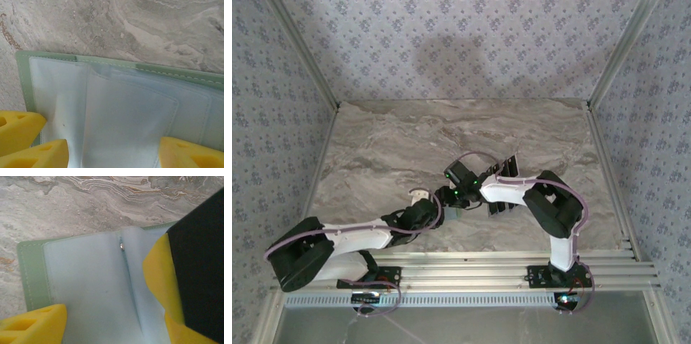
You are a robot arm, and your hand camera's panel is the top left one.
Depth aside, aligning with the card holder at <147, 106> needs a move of 2 centimeters to the right and 2 centimeters up.
